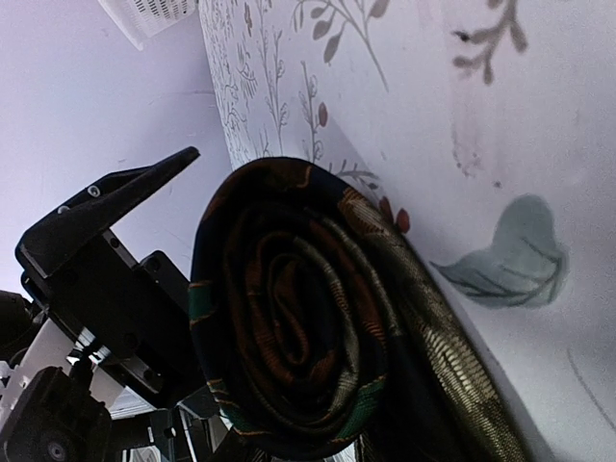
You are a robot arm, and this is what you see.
<question>Can you tell how far the surface at (479, 134) is from the camera, in cm?</question>
<answer>3.7 cm.</answer>
<question>Please tell me the depth of the surface at (373, 131) as seen from the camera. [cm]</question>
<answer>6.3 cm.</answer>
<question>Estimate the camera's range to the surface at (419, 261). [cm]</question>
<answer>6.0 cm.</answer>
<question>I want to know how far the surface at (368, 207) is from the camera. [cm]</question>
<answer>6.7 cm.</answer>
<question>How far is it from the surface at (404, 300) over to the surface at (419, 261), in cm?</question>
<answer>0.8 cm.</answer>
<question>need distance the surface at (479, 134) to the surface at (368, 207)
[cm]</question>
<answer>3.3 cm.</answer>
